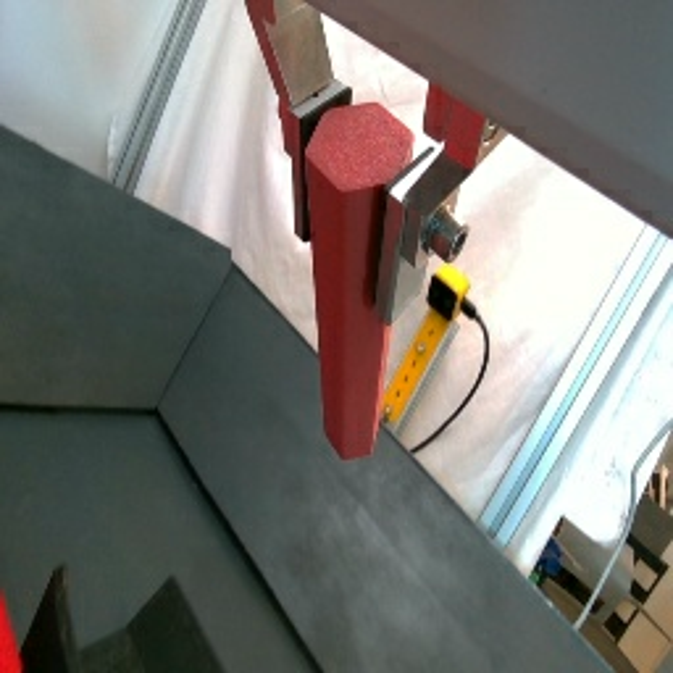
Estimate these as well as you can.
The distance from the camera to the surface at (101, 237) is 480 millimeters.
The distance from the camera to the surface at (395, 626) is 404 millimeters.
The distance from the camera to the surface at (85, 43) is 872 millimeters.
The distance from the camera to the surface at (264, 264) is 741 millimeters.
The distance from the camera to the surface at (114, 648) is 286 millimeters.
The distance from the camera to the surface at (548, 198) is 568 millimeters.
